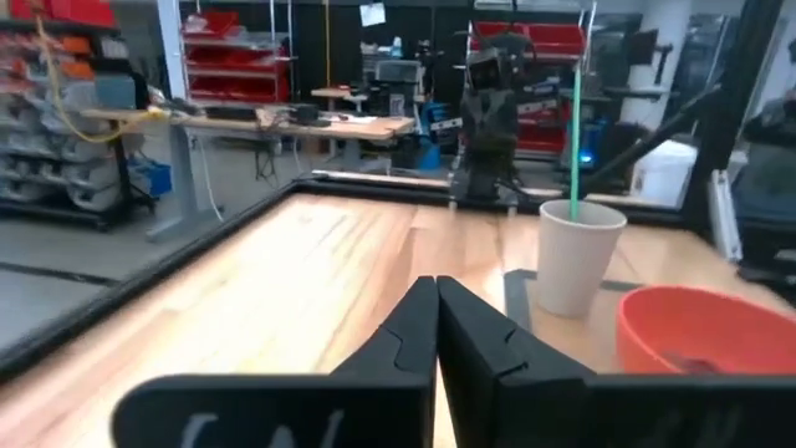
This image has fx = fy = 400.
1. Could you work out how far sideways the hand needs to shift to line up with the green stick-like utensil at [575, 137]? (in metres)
0.197 m to the right
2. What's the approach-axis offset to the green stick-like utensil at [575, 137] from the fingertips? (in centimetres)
Around 39.4 cm
